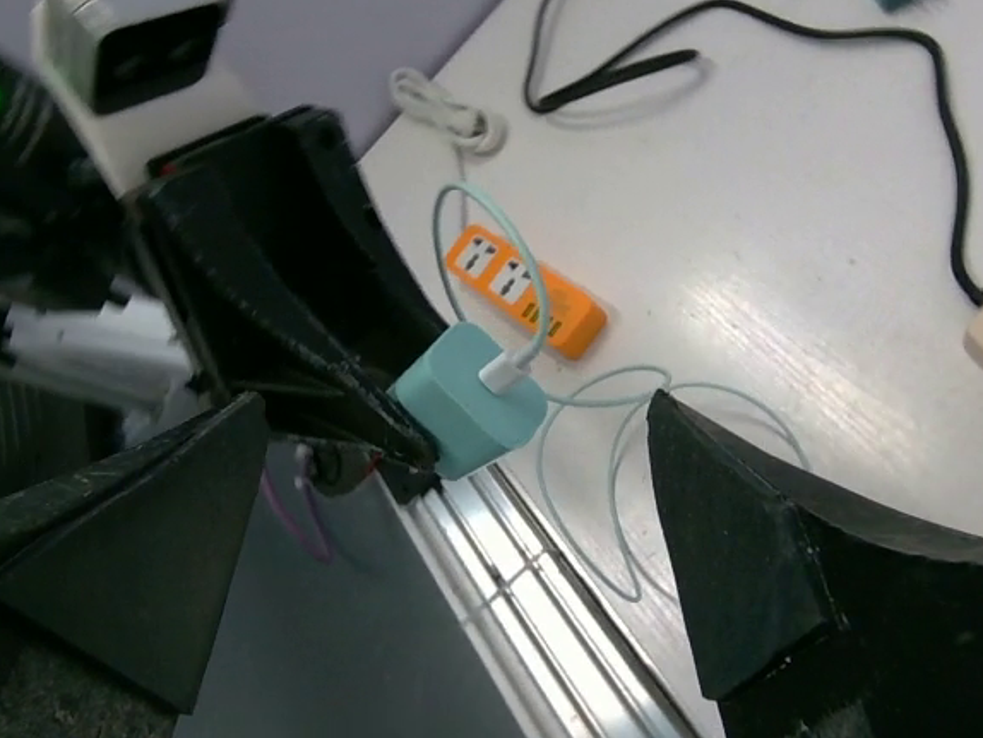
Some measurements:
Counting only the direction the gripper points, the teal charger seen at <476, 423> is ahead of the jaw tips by twenty-nine millimetres.
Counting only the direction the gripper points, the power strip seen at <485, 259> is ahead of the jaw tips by three hundred forty-one millimetres.
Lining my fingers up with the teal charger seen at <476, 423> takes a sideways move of five millimetres to the right.
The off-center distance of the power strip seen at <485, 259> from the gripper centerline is nine millimetres to the right.
